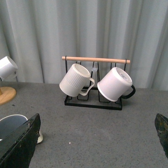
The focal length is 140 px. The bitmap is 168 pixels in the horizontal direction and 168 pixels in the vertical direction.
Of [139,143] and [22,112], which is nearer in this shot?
[139,143]

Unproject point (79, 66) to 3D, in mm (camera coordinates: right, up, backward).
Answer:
(-17, 61, -504)

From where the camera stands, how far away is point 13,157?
6.6 centimetres

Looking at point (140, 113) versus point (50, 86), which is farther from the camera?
point (50, 86)

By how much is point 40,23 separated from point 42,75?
0.24 m

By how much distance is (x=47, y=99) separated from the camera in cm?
59.3

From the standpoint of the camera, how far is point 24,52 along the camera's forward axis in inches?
24.50

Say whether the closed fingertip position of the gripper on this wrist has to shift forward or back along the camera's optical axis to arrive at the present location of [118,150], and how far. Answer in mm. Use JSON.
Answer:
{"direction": "forward", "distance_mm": 284}

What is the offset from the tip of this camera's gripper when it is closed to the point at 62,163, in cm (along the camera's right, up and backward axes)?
(-6.2, -18.0, -25.5)

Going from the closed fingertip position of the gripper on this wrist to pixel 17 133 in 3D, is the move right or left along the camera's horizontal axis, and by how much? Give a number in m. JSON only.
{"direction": "left", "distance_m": 0.044}

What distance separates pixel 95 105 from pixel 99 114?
0.04 meters

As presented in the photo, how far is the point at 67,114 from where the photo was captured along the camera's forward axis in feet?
1.68

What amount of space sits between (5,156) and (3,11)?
67.1 centimetres

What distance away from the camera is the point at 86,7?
531mm

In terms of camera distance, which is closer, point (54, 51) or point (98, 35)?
point (98, 35)

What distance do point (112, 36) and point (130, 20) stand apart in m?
0.09

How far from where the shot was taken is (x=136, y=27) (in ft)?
1.90

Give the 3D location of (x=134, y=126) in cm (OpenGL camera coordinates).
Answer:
(16.7, -14.2, -46.1)

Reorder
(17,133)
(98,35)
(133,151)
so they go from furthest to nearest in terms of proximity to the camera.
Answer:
(98,35) > (133,151) > (17,133)

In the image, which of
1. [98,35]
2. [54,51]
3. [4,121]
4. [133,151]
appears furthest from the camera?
[54,51]

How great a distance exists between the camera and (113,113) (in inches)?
20.32

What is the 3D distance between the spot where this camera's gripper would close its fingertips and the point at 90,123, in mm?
391

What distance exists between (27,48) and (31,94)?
204 millimetres

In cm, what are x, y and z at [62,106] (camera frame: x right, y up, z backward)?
(-8.4, -8.8, -55.1)

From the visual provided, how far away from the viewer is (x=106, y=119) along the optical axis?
48.9 centimetres

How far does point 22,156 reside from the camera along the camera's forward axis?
2.95 inches

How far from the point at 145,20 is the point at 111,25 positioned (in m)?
0.13
